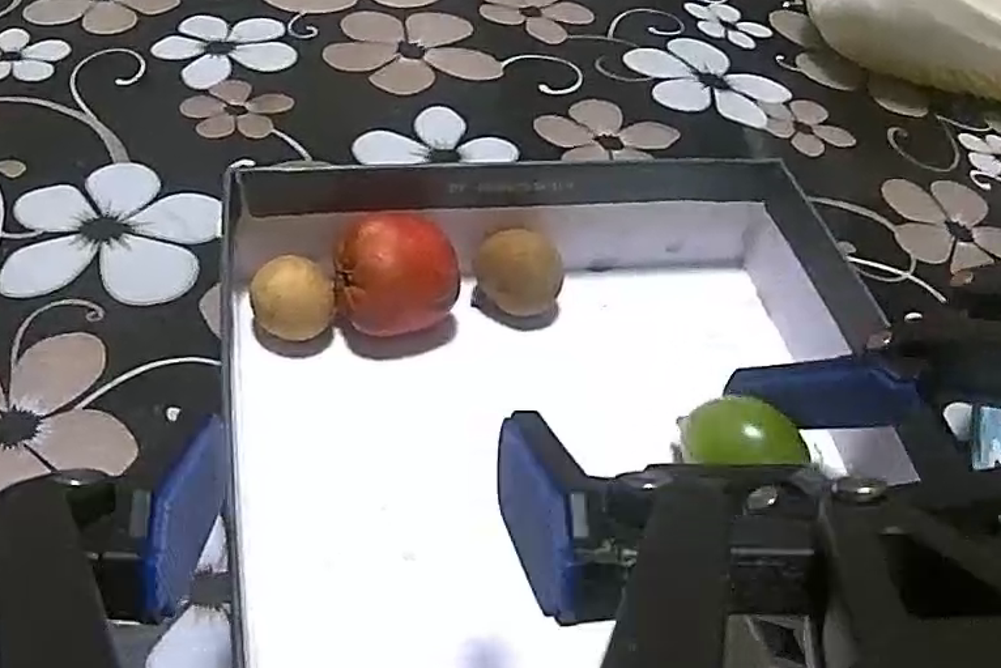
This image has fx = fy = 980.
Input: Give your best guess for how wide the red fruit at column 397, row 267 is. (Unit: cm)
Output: Looks like 3.3 cm.
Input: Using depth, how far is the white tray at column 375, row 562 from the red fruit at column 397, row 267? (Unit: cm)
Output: Just about 7.8 cm.
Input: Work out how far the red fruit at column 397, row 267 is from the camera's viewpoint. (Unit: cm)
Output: Close to 25.8 cm.
